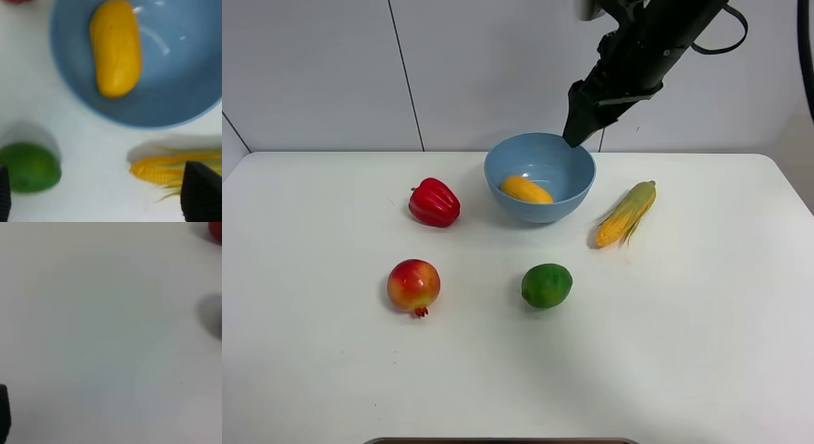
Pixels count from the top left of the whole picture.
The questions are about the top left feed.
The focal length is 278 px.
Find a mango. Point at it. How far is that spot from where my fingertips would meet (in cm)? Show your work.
Where the fingertips would meet: pixel (102, 184), depth: about 12.0 cm
Mango: pixel (115, 46), depth: about 28.3 cm
Forward = object depth - fingertip depth = 28.3 - 12.0 = 16.3 cm
Right of the fingertips: about 2.0 cm
Down from the fingertips: about -9.8 cm
Distance = sqrt(forward^2 + right^2 + down^2) = sqrt(16.3^2 + 2.0^2 + (-9.8)^2) = 19.1 cm
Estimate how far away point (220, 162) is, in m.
0.311
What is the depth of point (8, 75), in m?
0.350
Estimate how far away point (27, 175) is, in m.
0.301
